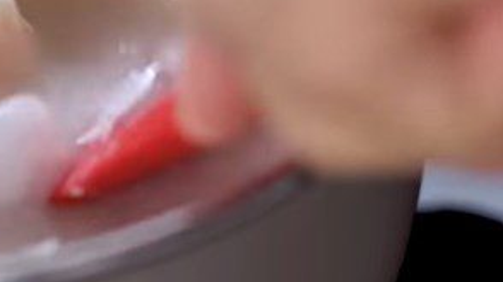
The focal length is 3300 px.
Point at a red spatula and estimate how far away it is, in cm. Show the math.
Position in the image: (127, 152)
Edge pixels: (50, 200), (177, 122)
Apparent size = √((177 − 50)² + (200 − 122)²) = 149 px
Real size ≈ 2.2 cm
Depth = focal length × real size ÷ apparent size = 3300 × 2.2 ÷ 149 = 48.7 cm
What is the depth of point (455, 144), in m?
0.376
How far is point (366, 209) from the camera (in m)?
0.454
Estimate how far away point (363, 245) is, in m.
0.460
